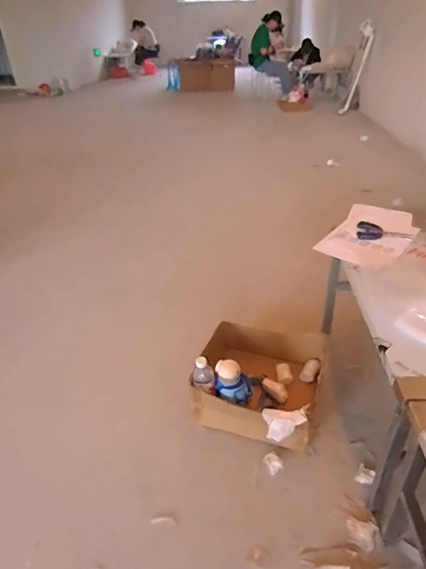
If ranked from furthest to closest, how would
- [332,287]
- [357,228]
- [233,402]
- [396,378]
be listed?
[332,287] → [357,228] → [233,402] → [396,378]

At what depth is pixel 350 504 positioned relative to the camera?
1017mm

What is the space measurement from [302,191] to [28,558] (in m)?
1.878

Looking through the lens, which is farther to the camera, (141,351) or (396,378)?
(141,351)

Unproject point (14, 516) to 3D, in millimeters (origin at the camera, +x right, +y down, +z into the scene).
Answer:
(-710, 829, 1441)

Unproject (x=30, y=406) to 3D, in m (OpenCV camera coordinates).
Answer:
(-0.670, 0.447, 1.475)

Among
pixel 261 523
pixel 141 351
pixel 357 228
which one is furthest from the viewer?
pixel 141 351

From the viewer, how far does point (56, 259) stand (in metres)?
1.778

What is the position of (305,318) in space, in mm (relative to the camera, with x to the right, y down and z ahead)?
(404, 148, 1712)

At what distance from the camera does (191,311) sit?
5.845 ft

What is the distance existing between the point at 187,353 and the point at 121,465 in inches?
20.52

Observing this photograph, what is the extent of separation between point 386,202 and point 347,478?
1.970 m

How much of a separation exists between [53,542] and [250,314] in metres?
1.150

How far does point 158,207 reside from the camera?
1812 millimetres

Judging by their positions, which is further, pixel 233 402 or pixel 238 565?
pixel 233 402

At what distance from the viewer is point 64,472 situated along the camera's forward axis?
1538 millimetres

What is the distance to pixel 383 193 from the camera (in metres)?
2.684

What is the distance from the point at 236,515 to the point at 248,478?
9.8 cm

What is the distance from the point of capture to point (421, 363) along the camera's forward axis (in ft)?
2.740

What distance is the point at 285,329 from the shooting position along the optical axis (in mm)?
1704

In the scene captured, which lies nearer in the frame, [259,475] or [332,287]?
[259,475]

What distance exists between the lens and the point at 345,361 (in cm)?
143.5

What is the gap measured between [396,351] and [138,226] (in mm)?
1267
